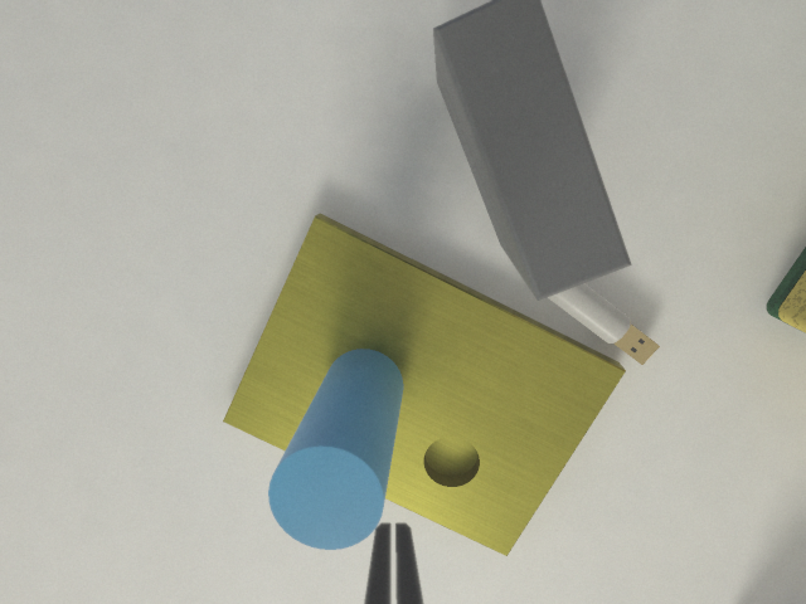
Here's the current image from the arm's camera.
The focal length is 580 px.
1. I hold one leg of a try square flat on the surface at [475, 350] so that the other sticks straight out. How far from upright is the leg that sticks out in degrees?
0°
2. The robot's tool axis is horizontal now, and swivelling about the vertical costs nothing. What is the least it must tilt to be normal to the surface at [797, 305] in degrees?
0°
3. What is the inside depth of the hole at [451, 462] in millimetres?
7 mm
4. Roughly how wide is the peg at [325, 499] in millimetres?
26 mm
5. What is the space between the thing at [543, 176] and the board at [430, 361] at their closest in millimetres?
17 mm
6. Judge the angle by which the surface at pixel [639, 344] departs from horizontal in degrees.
0°
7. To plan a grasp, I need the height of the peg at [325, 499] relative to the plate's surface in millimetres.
66 mm
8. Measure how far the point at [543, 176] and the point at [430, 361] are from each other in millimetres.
93 mm
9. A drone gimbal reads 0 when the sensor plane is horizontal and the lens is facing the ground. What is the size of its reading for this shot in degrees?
15°
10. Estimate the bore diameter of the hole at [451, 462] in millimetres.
19 mm
